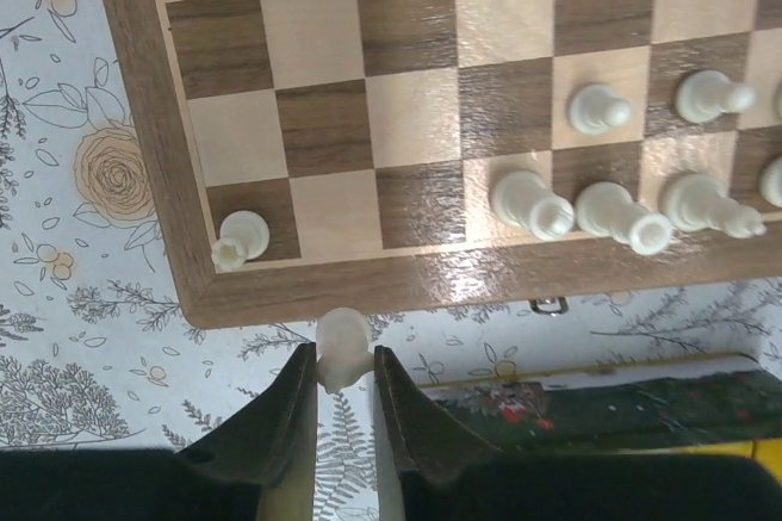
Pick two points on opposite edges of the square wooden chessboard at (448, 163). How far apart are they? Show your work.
Actual span ≈ 21.7 cm
Opposite edges: (147, 163), (768, 163)
Span in the image = 768 - 147 = 621 px
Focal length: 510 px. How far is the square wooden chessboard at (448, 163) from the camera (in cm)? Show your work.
Depth = focal length · actual span / span in the image = 510 · 21.7 / 621 = 17.8 cm
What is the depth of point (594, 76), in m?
0.17
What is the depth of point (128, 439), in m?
0.26
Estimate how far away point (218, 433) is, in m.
0.08
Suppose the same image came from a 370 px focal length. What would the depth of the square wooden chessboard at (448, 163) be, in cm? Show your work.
Depth = focal length · actual span / span in the image = 370 · 21.7 / 621 = 12.9 cm
